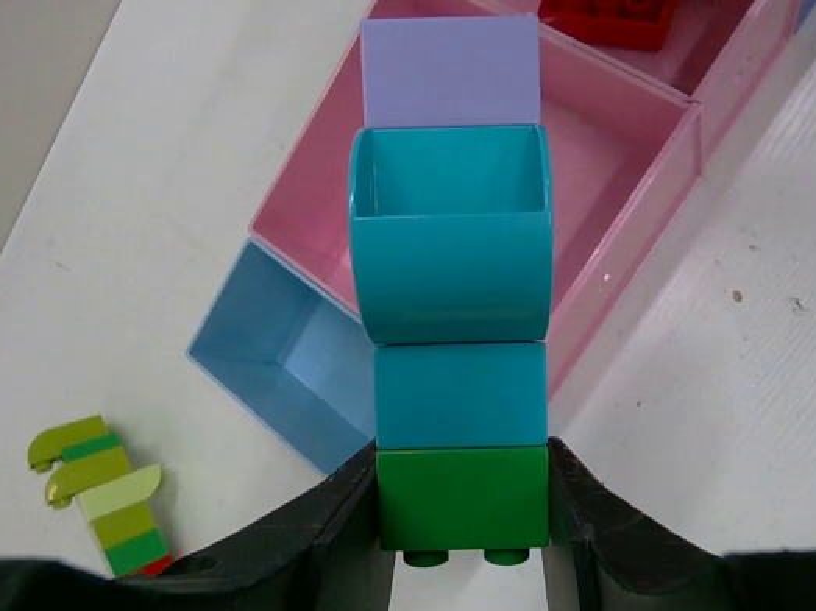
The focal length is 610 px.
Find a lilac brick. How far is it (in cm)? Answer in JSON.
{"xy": [432, 70], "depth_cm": 10.7}
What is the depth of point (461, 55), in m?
0.11
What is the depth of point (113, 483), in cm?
38.2
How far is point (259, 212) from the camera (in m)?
0.31
